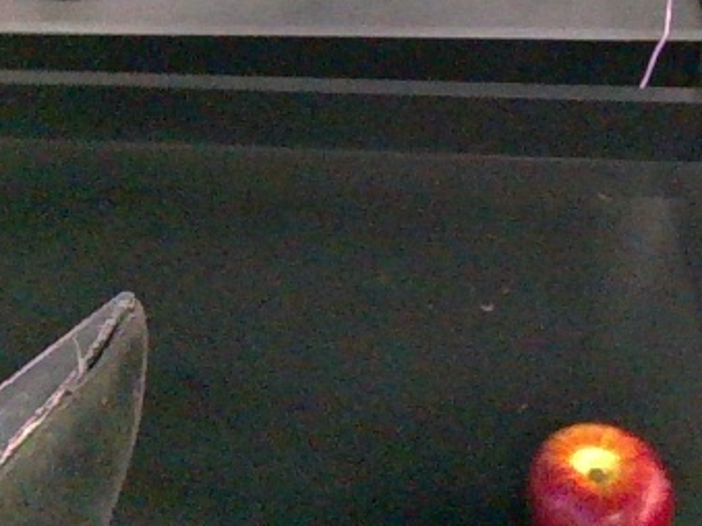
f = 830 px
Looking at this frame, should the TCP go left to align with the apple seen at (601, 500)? no
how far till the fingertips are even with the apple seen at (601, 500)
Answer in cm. about 21.3 cm
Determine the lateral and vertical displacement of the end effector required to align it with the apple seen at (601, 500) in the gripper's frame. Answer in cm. right by 9.1 cm; down by 32.0 cm
